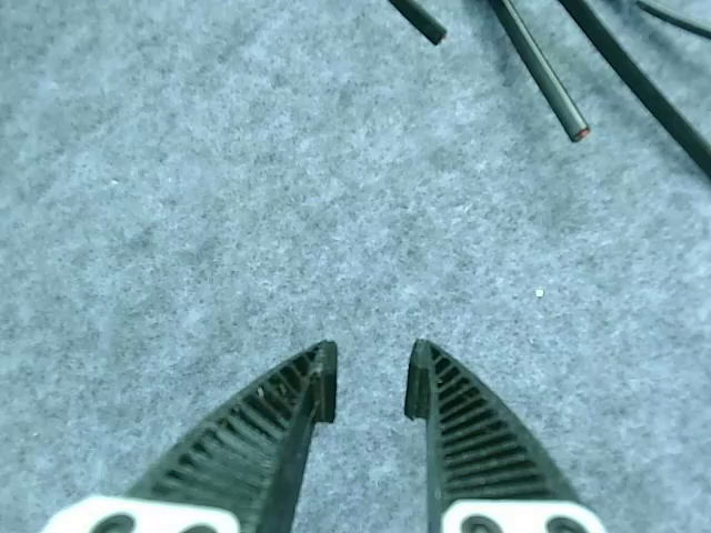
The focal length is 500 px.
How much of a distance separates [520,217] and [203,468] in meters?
0.10

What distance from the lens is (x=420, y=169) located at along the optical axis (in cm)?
14.6

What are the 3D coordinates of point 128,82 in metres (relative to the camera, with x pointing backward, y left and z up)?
(-0.164, 0.078, 0.060)

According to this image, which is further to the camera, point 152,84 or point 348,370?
point 152,84

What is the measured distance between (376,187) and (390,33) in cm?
4.8

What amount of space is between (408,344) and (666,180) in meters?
0.08

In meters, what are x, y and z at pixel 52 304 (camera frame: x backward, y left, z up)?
(-0.155, 0.097, -0.012)

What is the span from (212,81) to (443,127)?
7.5cm

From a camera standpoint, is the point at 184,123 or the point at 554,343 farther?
the point at 184,123

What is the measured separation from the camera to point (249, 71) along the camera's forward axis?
0.519 ft

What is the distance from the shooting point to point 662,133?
0.452 ft

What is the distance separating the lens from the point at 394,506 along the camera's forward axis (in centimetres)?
13.2

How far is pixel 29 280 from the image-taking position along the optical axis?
6.20 inches

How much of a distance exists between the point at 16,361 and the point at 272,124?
0.352 feet

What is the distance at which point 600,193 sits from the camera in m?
0.14

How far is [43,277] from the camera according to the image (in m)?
0.16

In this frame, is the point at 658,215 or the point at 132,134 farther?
the point at 132,134

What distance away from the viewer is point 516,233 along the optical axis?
5.50 inches

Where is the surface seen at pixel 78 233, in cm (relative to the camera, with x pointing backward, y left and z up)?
(-15.7, 9.1, 1.1)

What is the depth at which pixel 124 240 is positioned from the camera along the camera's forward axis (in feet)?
0.51

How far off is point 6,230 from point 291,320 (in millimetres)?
100
